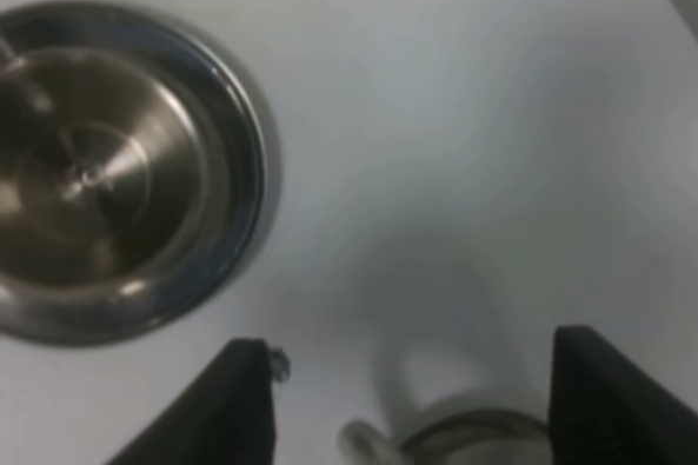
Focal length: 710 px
How far should the end effector advance along its axis to be level with the blurred steel curve at pixel (459, 433), in mm? No need to be exact. -> approx. 81 millimetres
Side offset from my fingertips to the blurred steel curve at pixel (459, 433), in mm? No need to be exact. -> right: 26 millimetres
wrist view, fingers at the blurred steel curve at pixel (459, 433), up or down? -> down
